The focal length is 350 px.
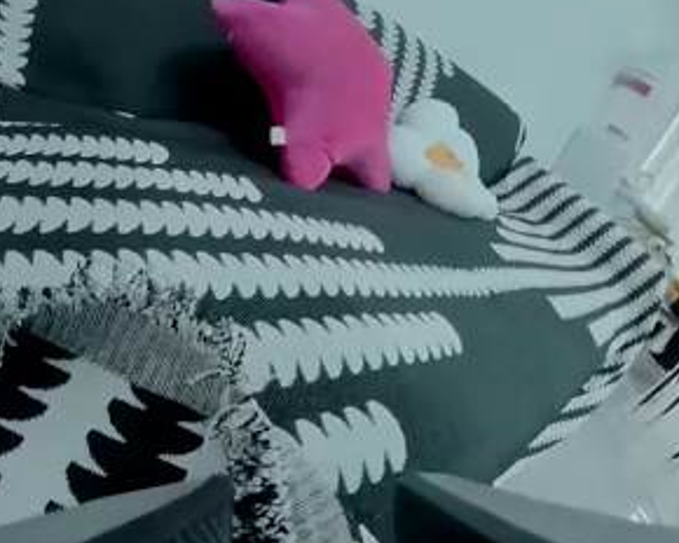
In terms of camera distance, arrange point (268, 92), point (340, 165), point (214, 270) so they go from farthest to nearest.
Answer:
point (340, 165) → point (268, 92) → point (214, 270)

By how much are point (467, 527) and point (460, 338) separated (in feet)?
0.862

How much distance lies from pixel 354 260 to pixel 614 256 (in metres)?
0.960

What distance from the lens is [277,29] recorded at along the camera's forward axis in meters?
0.385

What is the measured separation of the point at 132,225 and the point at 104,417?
0.147 metres

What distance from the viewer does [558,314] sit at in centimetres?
51.4

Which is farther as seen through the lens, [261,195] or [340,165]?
[340,165]

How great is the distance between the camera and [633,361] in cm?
78.8

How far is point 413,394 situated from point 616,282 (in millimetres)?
971

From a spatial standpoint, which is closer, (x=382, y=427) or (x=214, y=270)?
(x=382, y=427)

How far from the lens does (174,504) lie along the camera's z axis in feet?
0.252

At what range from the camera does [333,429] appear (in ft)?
0.606

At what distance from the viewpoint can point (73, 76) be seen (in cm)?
36.1

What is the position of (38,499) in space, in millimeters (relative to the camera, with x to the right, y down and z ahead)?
(-115, 85, 92)

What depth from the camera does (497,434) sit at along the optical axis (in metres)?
0.265

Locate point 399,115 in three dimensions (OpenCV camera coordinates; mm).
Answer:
(128, -333, 726)

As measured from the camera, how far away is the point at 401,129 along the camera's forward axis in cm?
70.4

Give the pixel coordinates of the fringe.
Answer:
(279, 516)
